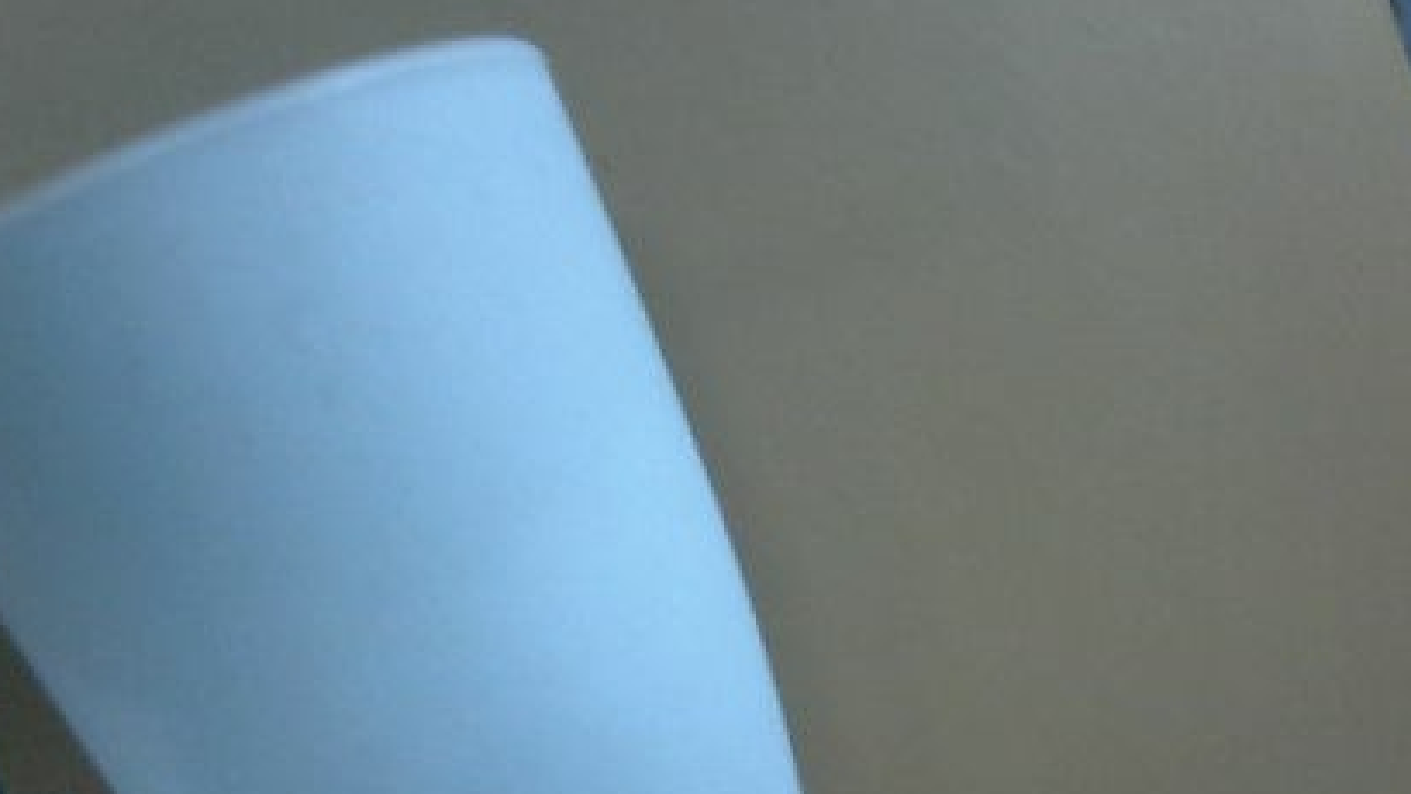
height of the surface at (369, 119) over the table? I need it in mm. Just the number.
56
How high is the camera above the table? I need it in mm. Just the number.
216
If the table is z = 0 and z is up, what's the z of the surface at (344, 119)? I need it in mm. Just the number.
56
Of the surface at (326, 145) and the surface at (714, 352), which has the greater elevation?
surface at (326, 145)
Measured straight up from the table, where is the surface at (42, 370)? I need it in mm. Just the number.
52
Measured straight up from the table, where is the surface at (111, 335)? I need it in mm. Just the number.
55
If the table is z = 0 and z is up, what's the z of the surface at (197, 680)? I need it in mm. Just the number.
46
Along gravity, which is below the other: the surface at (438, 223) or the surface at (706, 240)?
surface at (706, 240)
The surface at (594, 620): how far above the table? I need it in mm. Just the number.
47
